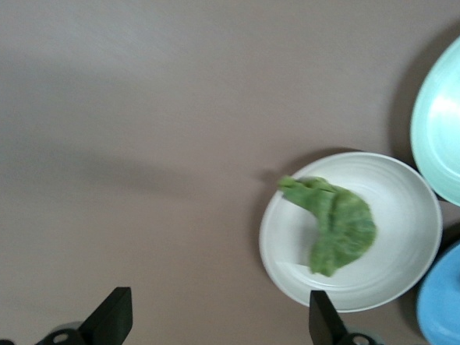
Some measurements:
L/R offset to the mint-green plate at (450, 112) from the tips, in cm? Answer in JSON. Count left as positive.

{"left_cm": -22.2}

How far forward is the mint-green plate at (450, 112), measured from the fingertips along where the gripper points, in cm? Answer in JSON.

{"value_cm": 15.1}

